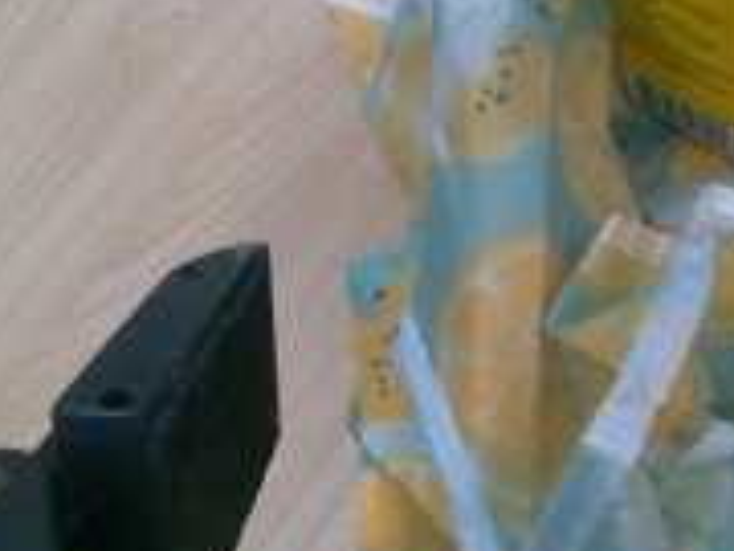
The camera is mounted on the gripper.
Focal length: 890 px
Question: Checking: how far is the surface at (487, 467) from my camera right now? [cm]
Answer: Around 15.6 centimeters

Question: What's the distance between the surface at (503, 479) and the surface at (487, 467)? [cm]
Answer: Around 0.4 centimeters

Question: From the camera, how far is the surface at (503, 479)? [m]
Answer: Around 0.156 meters

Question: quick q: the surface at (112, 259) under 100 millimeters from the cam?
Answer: No

